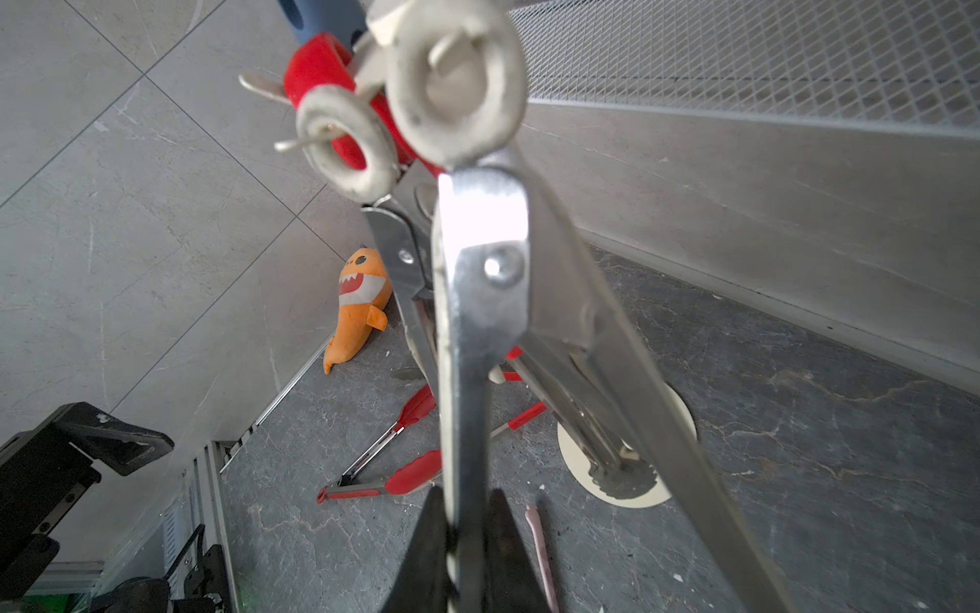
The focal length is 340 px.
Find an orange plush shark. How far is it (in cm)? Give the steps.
Location: (365, 286)
Opposite edges: (339, 309), (386, 318)
Apparent size = √((386 - 339)² + (318 - 309)²) = 48 px
True size ≈ 8.4 cm
Distance from the camera = focal length · true size / apparent size = 340 · 8.4 / 48 = 59.5 cm
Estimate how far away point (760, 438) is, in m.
0.326
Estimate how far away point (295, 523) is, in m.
0.516
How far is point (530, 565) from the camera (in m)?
0.066
